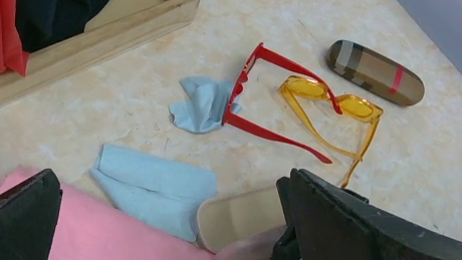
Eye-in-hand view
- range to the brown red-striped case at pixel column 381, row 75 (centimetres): 59.8
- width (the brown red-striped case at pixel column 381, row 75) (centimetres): 5.9
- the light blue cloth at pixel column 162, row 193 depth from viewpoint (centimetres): 44.1
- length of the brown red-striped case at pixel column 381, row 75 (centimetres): 15.9
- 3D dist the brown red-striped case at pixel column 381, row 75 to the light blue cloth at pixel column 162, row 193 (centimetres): 39.8
